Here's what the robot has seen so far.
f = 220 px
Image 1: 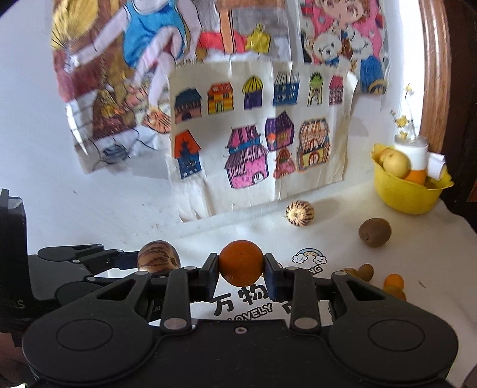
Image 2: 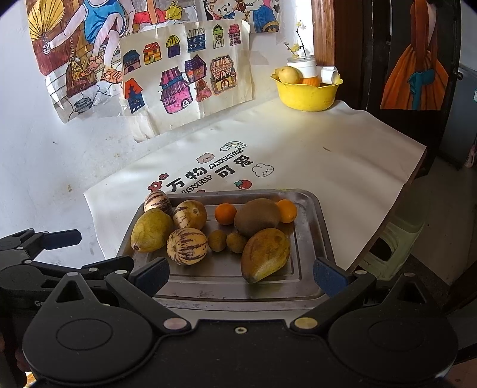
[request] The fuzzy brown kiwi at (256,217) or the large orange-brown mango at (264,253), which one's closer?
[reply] The large orange-brown mango.
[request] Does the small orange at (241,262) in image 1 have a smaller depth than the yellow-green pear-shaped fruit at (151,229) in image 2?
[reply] Yes.
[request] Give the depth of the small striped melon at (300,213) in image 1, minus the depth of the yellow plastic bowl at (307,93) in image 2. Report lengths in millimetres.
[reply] -122 millimeters.
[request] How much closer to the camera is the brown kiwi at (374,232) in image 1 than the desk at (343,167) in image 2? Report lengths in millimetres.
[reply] 80 millimeters.
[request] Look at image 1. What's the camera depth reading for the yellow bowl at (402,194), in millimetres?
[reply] About 363 millimeters.
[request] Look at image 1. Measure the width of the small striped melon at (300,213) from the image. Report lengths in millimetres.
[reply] About 54 millimeters.
